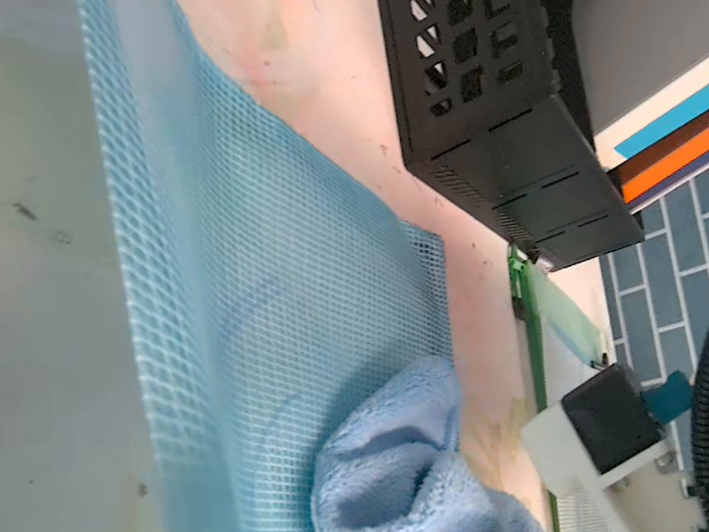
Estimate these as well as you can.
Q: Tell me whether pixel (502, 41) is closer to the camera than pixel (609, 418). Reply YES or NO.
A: NO.
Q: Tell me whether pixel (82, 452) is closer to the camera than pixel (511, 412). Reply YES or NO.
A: YES.
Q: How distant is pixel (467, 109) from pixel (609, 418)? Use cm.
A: The actual distance between pixel (609, 418) and pixel (467, 109) is close to 18.9 centimeters.
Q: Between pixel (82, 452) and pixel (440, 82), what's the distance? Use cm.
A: The distance separating pixel (82, 452) and pixel (440, 82) is roughly 26.1 centimeters.
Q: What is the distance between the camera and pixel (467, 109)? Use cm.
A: Looking through the camera, pixel (467, 109) is about 31.9 centimeters away.
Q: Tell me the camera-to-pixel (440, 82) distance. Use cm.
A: Pixel (440, 82) is at a depth of 34.2 centimeters.
